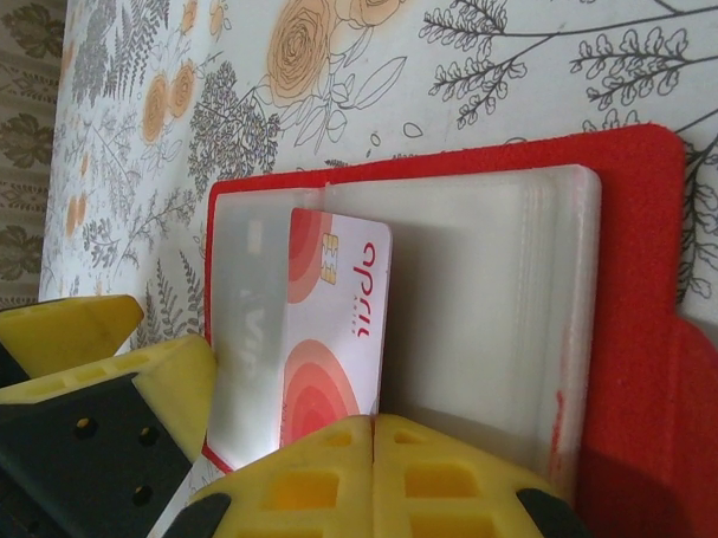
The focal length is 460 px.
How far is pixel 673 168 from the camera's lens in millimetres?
68

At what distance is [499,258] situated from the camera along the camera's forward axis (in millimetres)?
84

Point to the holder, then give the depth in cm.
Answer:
(647, 337), 7.0 cm

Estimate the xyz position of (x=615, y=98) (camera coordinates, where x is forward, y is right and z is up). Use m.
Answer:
(0.079, 0.045, 0.030)

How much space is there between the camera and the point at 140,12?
0.306 metres

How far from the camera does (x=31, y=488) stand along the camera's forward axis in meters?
0.117

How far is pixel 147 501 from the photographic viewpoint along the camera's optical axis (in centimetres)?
13.6

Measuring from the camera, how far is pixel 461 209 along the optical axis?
0.296ft

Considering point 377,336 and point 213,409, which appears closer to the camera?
point 377,336

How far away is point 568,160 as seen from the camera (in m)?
0.080

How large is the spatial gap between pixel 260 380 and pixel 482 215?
0.303 ft

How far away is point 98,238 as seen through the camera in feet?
1.113

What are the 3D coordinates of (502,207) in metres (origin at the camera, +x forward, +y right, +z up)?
(0.084, 0.026, 0.011)

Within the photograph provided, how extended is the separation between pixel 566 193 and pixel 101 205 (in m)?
0.352

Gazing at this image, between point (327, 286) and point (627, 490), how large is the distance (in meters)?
0.069

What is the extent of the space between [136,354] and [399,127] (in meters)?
0.110

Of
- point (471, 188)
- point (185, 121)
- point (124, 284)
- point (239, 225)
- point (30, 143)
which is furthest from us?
point (30, 143)

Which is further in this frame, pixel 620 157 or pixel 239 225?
pixel 239 225
